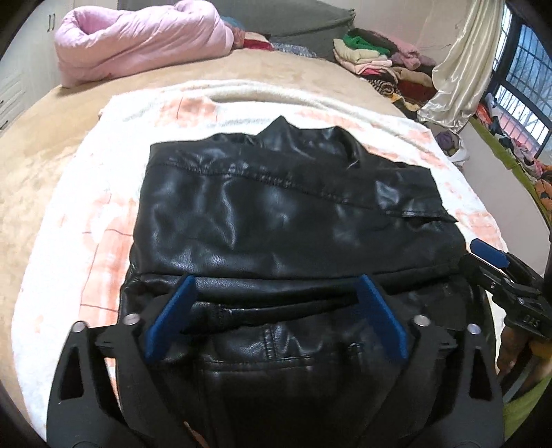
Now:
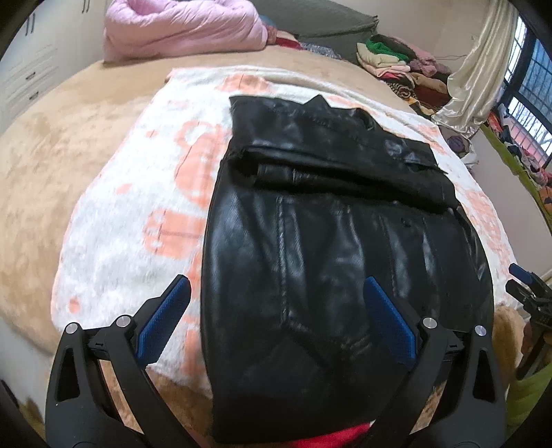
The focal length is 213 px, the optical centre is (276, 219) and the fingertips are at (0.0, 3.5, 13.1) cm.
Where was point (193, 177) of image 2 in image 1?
[96, 309]
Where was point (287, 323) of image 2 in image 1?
out of view
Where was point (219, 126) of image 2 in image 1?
[132, 203]
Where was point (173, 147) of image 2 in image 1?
[79, 247]
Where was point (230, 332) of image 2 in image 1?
out of view
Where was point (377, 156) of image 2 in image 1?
[364, 221]
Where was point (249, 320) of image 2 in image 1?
out of view
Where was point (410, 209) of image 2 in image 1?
[405, 298]
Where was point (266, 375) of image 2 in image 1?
out of view
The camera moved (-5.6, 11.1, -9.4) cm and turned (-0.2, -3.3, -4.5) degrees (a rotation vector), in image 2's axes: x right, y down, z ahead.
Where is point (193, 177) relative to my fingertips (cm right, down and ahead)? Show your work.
Match in image 1: (96, 309)
Lens distortion: too large to triangulate
Estimated depth ≈ 22.2 cm
Right of the camera ≈ -9.2 cm
Down from the camera ≈ -4.7 cm
From the fingertips = (right, down, depth) - fingertips = (-9.2, -4.7, 22.2) - (0.0, 3.5, 13.1) = (-9.2, -8.2, 9.1) cm
Between the fingers? no
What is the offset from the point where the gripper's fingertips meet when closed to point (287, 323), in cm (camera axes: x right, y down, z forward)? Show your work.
Match in image 1: out of view, so can't triangulate
Estimated depth ≈ 15.4 cm
Right of the camera ≈ 0.9 cm
Down from the camera ≈ 8.2 cm
From the fingertips = (right, down, depth) - fingertips = (0.9, 8.2, 15.4) - (0.0, 3.5, 13.1) = (0.9, 4.7, 2.3) cm
Between the fingers? no
